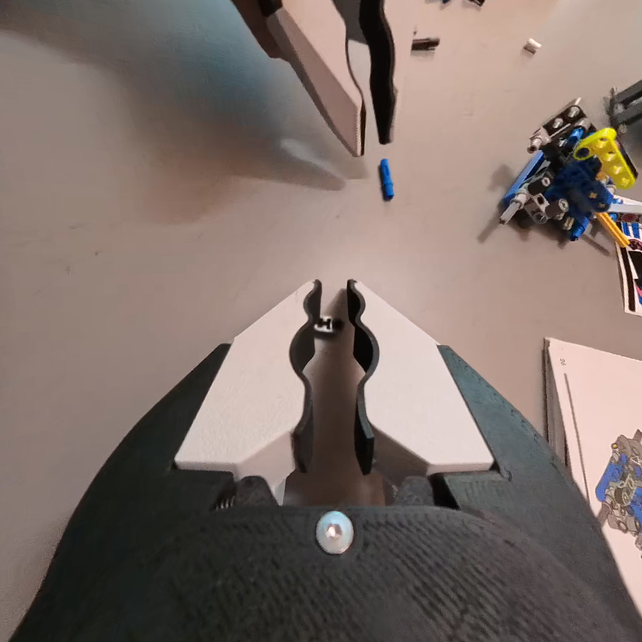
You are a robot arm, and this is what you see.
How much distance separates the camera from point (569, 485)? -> ~5.9 cm
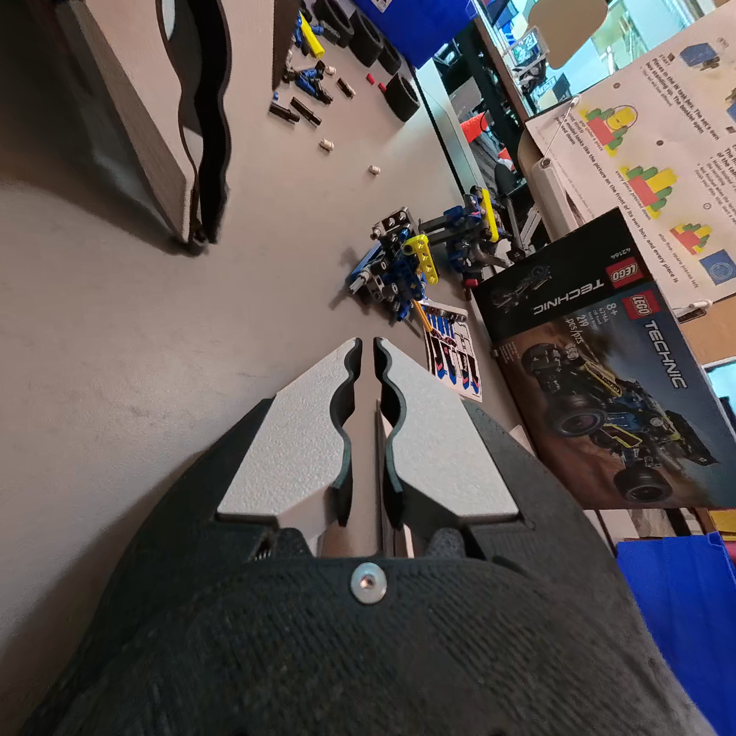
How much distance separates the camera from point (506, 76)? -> ~144.8 cm
